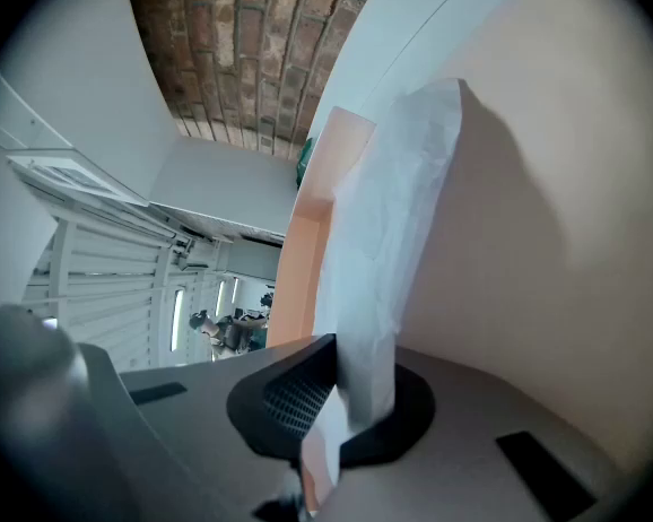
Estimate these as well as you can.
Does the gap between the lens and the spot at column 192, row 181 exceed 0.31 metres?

Yes

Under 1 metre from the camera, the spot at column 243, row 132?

Yes

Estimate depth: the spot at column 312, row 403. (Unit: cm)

It's about 8.1 centimetres away.

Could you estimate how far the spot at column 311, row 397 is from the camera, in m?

It's 0.081 metres away.

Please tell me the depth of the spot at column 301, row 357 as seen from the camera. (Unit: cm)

Approximately 8.0 centimetres.

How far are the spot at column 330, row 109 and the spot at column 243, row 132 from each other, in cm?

Estimated: 36.8 centimetres.

